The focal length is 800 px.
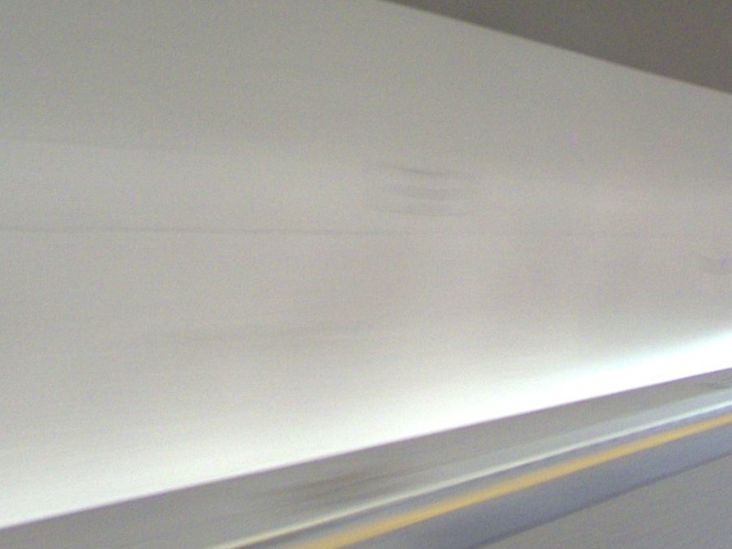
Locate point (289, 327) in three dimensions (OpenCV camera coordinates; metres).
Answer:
(-0.49, 0.33, 5.20)

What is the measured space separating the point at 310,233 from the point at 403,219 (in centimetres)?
85

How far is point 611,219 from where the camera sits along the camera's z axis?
24.9 feet

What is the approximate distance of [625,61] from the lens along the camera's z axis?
736cm

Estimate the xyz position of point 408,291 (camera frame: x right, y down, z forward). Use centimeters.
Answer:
(31, 12, 589)

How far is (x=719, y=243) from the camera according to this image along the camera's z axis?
8888mm

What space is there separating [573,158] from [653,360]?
6.76 feet

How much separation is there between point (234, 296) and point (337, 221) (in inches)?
37.9

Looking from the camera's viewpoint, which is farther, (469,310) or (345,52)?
(469,310)

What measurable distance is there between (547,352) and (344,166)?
2426 millimetres

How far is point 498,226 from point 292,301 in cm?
213

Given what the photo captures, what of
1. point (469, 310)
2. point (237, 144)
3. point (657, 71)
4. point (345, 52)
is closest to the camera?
point (237, 144)

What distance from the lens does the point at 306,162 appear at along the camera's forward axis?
212 inches

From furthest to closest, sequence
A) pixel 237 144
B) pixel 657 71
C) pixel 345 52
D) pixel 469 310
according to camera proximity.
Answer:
pixel 657 71, pixel 469 310, pixel 345 52, pixel 237 144

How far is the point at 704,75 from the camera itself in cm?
827

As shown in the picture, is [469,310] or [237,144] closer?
[237,144]

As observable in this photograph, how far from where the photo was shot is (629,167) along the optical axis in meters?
7.74

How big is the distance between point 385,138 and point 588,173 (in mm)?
2482

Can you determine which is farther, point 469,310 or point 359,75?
point 469,310

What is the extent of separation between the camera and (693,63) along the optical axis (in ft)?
26.3

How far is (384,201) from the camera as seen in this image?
19.0 feet

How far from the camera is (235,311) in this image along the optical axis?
4.97 m

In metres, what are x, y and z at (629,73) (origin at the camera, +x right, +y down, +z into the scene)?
(2.49, -1.83, 7.40)
